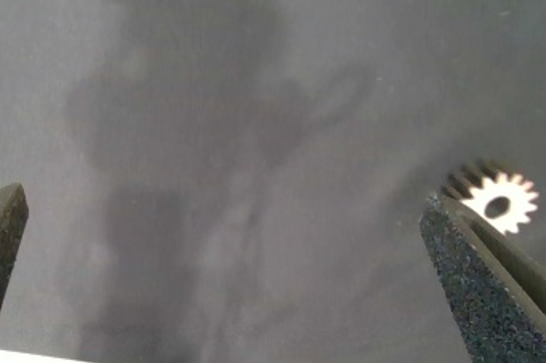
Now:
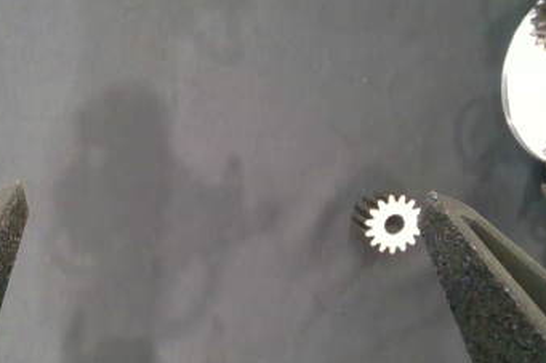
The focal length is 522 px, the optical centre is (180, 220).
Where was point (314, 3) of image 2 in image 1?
out of view
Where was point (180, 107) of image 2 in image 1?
[249, 27]
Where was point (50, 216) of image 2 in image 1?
[73, 150]
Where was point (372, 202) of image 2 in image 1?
[474, 175]
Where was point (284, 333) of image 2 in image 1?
[333, 304]
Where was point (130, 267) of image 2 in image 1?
[165, 217]
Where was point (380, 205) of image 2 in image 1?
[485, 183]
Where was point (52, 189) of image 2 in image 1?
[77, 118]
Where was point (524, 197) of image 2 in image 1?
out of view
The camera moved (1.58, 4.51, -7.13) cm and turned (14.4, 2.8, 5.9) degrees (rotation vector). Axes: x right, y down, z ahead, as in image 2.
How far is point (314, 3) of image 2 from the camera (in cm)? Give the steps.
Match in image 1: out of view, so can't triangulate
Estimated depth: about 35.1 cm
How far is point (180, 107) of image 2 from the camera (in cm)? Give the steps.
Match in image 1: (249, 27)
Lens distortion: small
With the camera's turn undone = (249, 27) rotated by (-14.4, -2.8, -5.9) degrees = (207, 162)
Shift in y = 162 - 107 = 55 px
Pixels from centre = 162 - 220 = -58 px
Depth = (focal length * move down - pixels from centre * move ahead) / shift = (522 * 4.51 - (-58) * (-7.13)) / 55 = (2354.22 - 413.54) / 55 = 1940.68 / 55 = 35.3 cm
